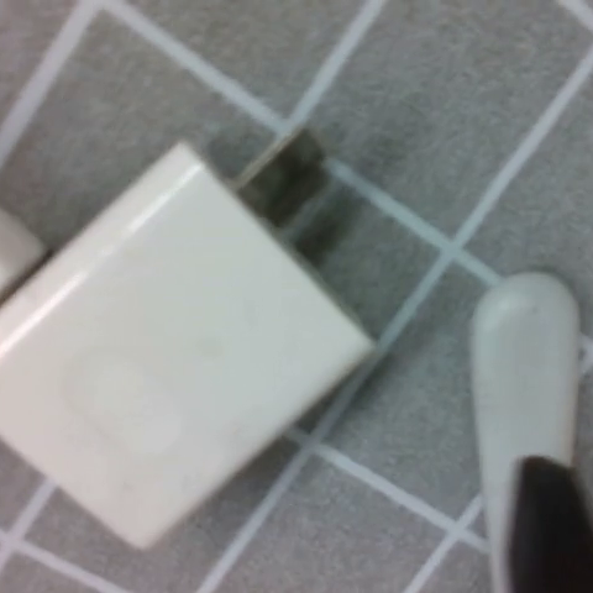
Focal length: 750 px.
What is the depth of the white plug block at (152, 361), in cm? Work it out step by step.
True size ≈ 5.2 cm
Edges: (37, 470), (279, 242)
Size in the image = sqrt((279 - 37)^2 + (470 - 242)^2) = 332 px
Depth = focal length * true size / size in the image = 750 * 5.2 / 332 = 11.7 cm
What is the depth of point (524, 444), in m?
0.155
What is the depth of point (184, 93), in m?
0.136
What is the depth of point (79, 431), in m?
0.118
